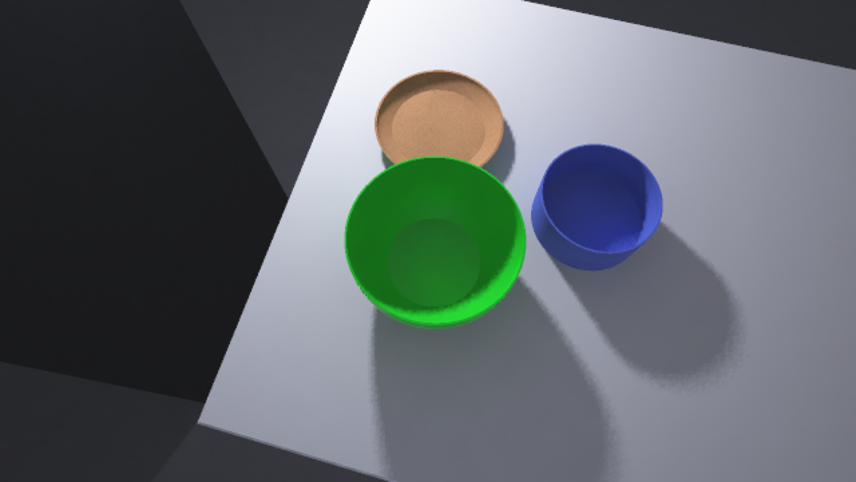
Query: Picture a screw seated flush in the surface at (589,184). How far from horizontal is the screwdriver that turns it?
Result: About 90 degrees.
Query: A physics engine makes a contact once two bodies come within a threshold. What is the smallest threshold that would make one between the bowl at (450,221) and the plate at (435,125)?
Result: About 20 mm.
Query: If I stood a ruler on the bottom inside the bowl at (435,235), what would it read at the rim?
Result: About 67 mm.
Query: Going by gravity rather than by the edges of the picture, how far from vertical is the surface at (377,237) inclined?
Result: About 42 degrees.
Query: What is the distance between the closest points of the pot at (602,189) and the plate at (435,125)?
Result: About 57 mm.
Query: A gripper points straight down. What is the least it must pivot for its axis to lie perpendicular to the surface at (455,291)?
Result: About 1 degree.
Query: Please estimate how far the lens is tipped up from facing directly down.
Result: About 22 degrees.
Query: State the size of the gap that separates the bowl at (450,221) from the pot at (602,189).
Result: About 29 mm.
